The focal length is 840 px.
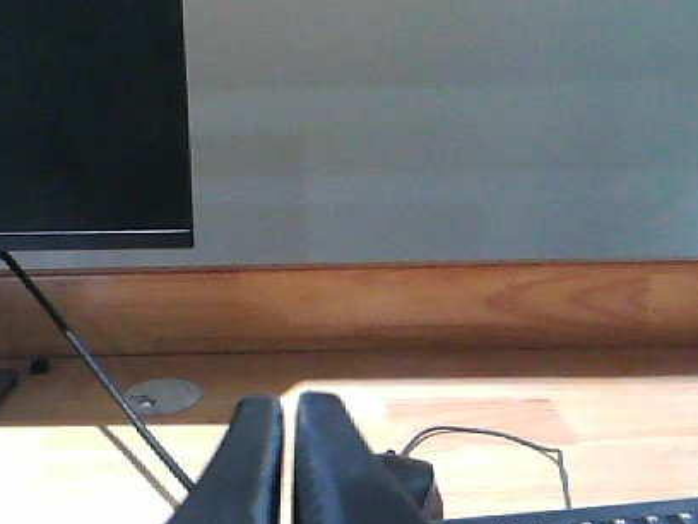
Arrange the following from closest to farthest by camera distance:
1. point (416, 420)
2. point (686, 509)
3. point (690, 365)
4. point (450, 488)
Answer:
1. point (686, 509)
2. point (450, 488)
3. point (416, 420)
4. point (690, 365)

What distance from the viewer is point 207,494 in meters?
0.088

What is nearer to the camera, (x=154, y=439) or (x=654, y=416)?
(x=154, y=439)

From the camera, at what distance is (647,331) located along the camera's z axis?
80.5cm

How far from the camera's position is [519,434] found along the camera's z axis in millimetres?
647

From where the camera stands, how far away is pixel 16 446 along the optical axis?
619 mm

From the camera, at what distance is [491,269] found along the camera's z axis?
2.535ft

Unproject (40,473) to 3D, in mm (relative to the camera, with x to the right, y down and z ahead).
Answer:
(-218, 150, 586)

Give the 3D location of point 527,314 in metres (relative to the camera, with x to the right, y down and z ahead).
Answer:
(0.163, 0.048, 0.789)

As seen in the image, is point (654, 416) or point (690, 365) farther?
point (690, 365)

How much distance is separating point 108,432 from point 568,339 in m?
0.423

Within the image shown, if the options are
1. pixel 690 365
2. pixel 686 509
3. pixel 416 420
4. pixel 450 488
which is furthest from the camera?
pixel 690 365

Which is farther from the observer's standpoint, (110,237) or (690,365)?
(690,365)

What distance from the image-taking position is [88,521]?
53.5 centimetres

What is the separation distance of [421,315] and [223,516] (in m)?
0.705

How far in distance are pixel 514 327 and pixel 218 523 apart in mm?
730

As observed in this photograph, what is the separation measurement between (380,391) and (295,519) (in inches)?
23.95

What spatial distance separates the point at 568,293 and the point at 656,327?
0.298 feet

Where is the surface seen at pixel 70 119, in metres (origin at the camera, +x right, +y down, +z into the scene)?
(-0.186, -0.096, 0.551)

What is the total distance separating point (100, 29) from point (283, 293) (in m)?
0.310

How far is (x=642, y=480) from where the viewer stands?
59.3cm

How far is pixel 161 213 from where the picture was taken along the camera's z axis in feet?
1.851

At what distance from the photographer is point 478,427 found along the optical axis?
657 millimetres
